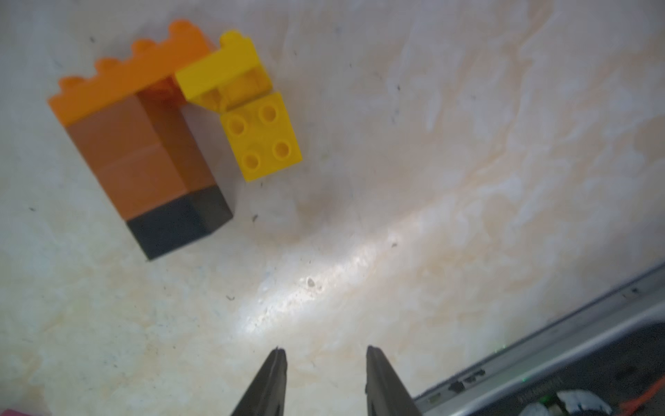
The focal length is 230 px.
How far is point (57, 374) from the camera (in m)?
0.15
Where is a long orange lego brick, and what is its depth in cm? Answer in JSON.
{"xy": [121, 78], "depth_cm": 8.5}
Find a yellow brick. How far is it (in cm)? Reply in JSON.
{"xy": [257, 124], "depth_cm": 10.8}
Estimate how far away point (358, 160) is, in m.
0.13
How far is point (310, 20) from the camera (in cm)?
10.9
